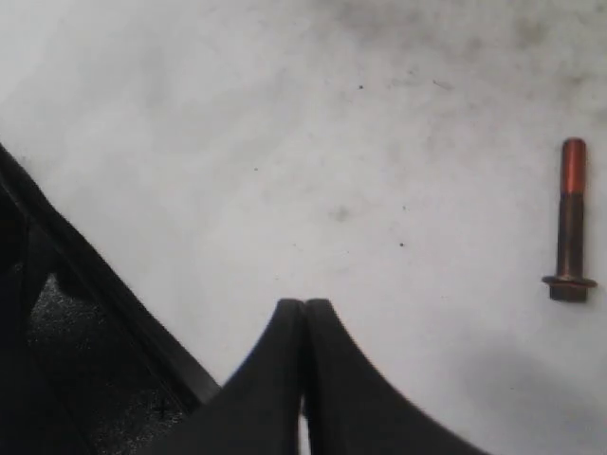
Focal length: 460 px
Q: When you look at this photo, can you tell me which of the two, the spot at 290,111 or the spot at 399,345, is positioned farther away from the camera that took it?
A: the spot at 290,111
Q: Judging from the image, how far is the spot at 399,345 from the spot at 290,111?
A: 14.9 cm
Q: The spot at 1,230 nearer to the lens than the spot at 218,118?
A: no
Q: Is distance camera to the spot at 318,363 smaller than 20 cm?
A: yes
